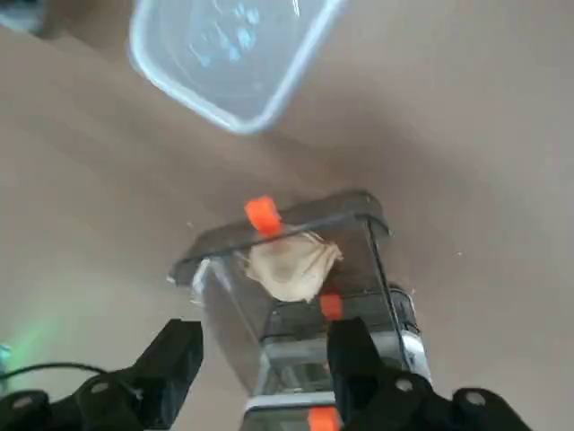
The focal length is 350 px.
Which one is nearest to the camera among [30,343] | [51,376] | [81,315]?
[81,315]

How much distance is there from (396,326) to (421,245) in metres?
0.068

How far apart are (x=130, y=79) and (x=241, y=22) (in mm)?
93

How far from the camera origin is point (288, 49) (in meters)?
0.226

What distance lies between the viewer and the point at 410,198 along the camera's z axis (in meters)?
0.262

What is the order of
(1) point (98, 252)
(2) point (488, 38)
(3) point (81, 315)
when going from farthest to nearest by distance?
(3) point (81, 315) > (1) point (98, 252) > (2) point (488, 38)

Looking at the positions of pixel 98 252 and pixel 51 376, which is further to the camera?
pixel 51 376

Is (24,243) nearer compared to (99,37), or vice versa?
(99,37)

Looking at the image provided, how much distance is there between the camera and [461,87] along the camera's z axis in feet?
0.727

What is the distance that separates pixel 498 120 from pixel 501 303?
0.158 m

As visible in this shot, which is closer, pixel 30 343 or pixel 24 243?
pixel 24 243

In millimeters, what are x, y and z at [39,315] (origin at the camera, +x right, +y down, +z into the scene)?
(-285, 110, 393)

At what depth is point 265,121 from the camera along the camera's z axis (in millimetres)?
249

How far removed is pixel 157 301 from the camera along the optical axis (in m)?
0.353

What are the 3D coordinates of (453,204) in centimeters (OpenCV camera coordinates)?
(12.2, -1.1, 25.9)

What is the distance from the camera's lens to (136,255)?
0.329m

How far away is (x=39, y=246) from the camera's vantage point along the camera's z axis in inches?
13.49

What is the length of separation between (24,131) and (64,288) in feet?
0.553

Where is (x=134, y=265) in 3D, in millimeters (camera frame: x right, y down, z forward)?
(-150, 45, 335)

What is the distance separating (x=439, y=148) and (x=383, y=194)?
5.1 cm

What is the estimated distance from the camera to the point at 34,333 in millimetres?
409

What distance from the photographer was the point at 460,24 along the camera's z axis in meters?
0.206
